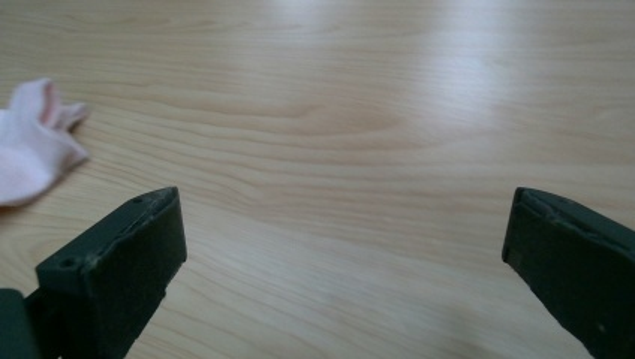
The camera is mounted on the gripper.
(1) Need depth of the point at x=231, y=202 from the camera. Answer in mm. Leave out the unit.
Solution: 164
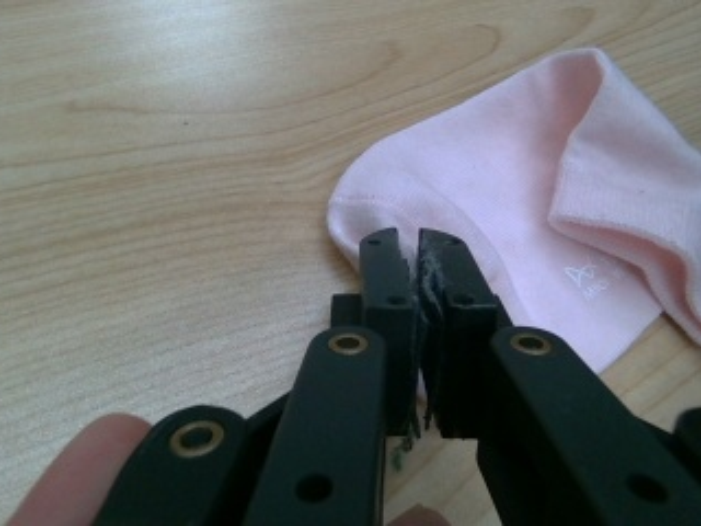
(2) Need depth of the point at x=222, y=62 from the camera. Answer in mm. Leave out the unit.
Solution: 136
